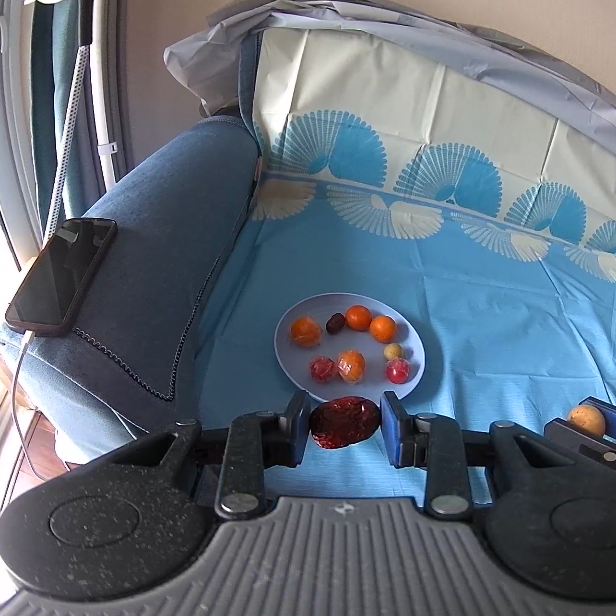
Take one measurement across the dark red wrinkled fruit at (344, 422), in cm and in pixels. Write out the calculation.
Actual span ≈ 2.0 cm
Opposite edges: (338, 399), (351, 445)
Apparent span = √((351 − 338)² + (445 − 399)²) = 48 px
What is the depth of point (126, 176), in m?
0.425
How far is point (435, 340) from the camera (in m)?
0.513
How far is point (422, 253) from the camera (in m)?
0.675
